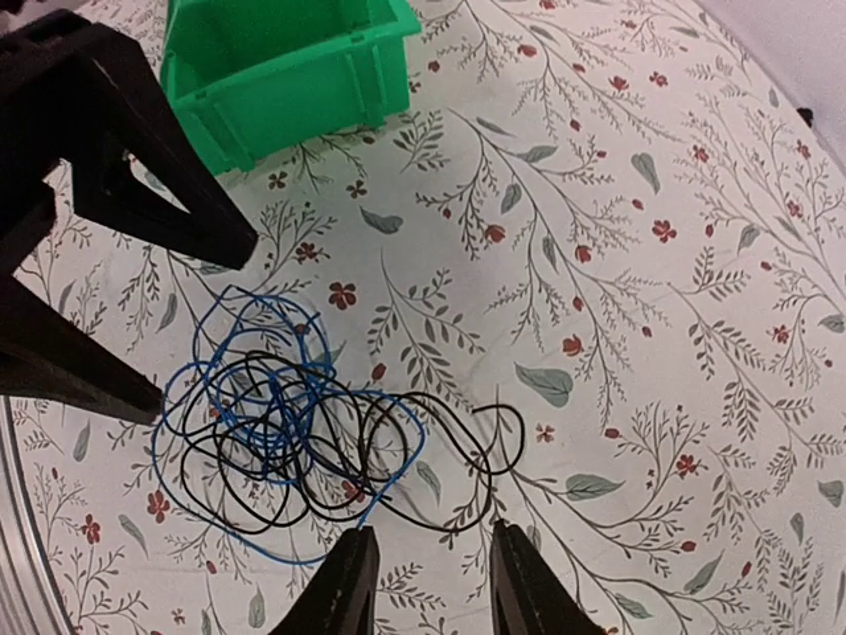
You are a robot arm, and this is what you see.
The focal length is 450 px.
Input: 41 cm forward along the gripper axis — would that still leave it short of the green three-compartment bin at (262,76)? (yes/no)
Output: no
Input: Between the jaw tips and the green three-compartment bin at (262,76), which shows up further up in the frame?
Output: the green three-compartment bin at (262,76)
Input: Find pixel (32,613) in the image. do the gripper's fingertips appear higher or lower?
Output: higher
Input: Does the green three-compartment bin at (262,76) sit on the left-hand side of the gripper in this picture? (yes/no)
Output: yes
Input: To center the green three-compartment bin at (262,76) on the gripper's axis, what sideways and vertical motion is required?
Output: left 8.5 cm, up 11.3 cm
